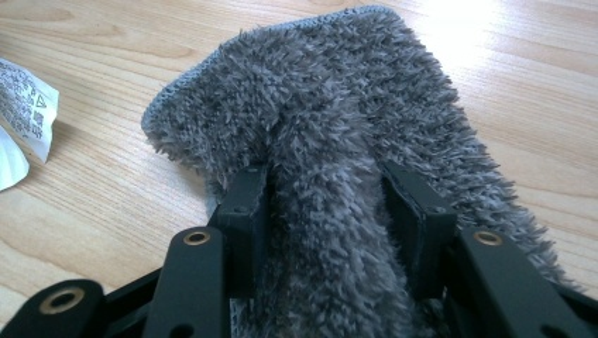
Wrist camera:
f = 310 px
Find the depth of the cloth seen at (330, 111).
roughly 4 inches
